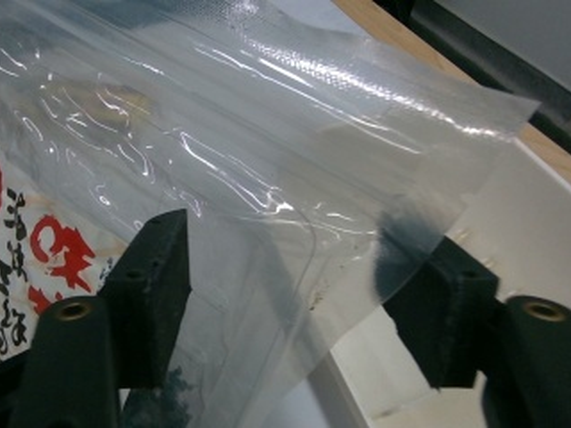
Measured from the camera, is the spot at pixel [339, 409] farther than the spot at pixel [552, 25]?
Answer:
No
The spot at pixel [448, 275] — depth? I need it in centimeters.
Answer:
7.5
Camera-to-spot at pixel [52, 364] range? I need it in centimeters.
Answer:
4.8
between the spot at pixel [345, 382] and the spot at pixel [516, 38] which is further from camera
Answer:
spot at pixel [516, 38]
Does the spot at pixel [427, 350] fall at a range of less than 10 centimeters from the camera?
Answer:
Yes
